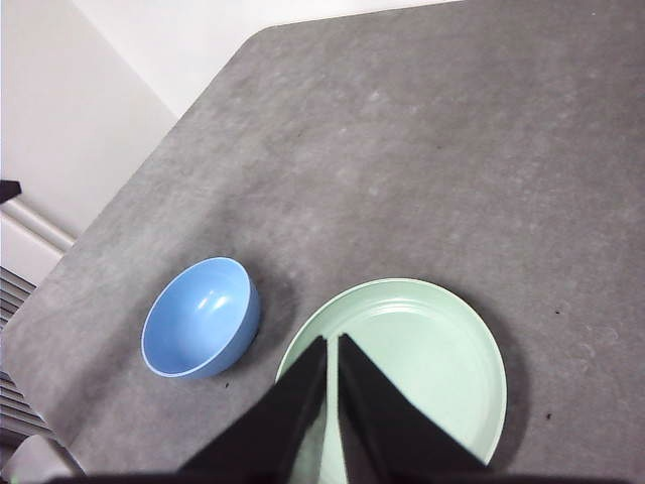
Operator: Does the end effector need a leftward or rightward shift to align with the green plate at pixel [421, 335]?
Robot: Right.
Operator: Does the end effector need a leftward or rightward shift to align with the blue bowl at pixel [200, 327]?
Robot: Left.
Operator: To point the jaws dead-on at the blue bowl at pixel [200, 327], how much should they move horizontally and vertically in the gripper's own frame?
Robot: Left 14.8 cm; down 20.6 cm.
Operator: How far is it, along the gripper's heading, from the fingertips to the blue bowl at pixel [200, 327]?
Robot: 34.2 cm.
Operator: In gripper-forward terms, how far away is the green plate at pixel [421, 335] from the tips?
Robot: 23.6 cm.
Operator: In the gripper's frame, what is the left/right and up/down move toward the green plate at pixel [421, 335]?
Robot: Right 7.9 cm; down 14.9 cm.
